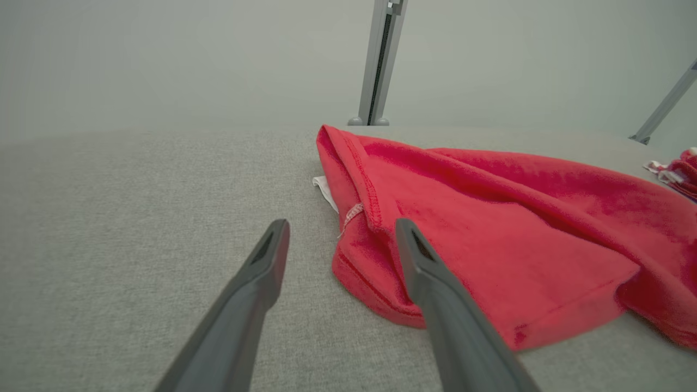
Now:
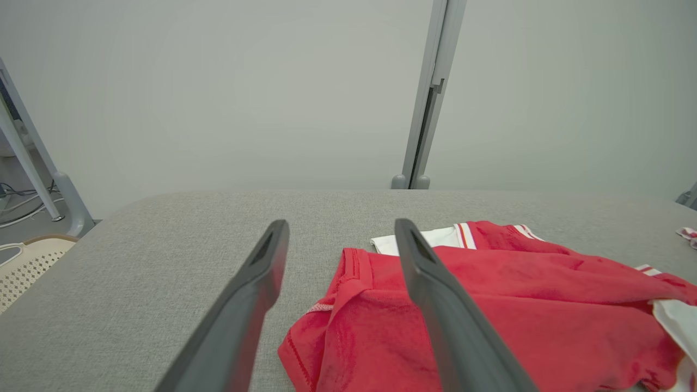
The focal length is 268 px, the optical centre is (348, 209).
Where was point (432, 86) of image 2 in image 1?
[390, 9]
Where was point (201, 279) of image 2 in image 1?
[61, 243]
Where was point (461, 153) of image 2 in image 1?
[422, 91]
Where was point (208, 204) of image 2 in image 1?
[92, 145]
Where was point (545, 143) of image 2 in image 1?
[508, 81]
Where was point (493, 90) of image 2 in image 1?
[458, 15]
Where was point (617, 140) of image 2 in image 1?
[577, 80]
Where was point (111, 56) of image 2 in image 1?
out of view
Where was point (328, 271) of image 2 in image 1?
[252, 221]
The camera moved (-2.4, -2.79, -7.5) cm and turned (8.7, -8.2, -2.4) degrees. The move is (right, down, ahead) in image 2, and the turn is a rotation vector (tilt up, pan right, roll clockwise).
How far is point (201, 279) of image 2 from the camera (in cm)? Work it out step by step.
Same point in image 1: (61, 243)
Lens distortion: too large to triangulate
Estimated depth ~ 27.6 cm
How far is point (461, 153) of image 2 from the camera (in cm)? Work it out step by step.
Same point in image 1: (422, 91)
Lens distortion: small
Without the rotation = (422, 91) rotated by (-8.7, 8.2, 2.4) degrees = (464, 136)
Parallax in y = 136 - 153 = -17 px
Pixels from centre = 136 - 209 = -73 px
Depth = (focal length * move down - pixels from centre * move ahead) / parallax = (268 * (-2.79) - (-73) * (-7.5)) / (-17) = (-747.72 - 547.5) / (-17) = -1295.22 / (-17) = 76.2 cm
